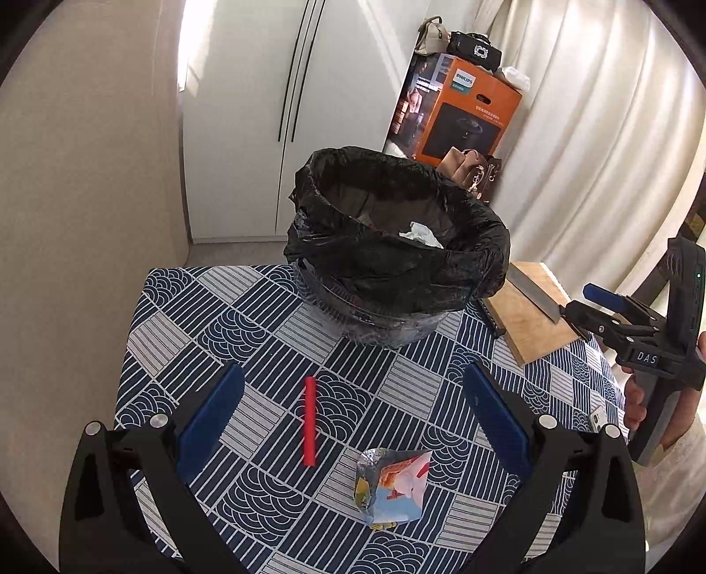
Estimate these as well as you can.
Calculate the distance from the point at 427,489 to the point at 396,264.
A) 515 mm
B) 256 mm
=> B
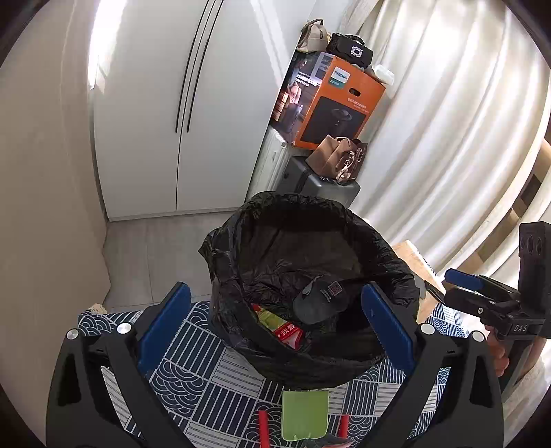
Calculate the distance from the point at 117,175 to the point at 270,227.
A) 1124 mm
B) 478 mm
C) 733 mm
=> A
